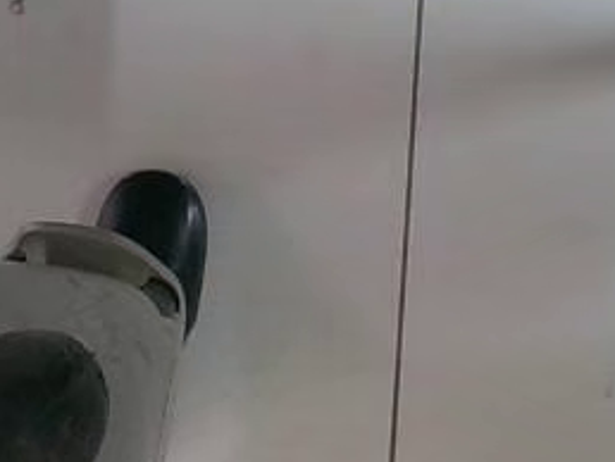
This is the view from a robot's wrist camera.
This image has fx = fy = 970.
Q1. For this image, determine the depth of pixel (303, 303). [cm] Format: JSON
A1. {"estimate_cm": 60.5}

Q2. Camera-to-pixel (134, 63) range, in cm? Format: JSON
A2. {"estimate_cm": 58.6}

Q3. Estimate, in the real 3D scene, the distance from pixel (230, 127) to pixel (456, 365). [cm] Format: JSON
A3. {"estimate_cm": 20.8}

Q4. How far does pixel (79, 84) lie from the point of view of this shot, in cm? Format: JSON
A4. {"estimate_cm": 58.6}

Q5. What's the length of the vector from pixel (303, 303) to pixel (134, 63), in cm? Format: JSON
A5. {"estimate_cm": 18.0}

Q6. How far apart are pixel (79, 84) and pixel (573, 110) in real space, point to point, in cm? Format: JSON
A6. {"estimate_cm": 30.2}

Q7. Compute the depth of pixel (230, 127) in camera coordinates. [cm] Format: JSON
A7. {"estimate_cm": 59.1}

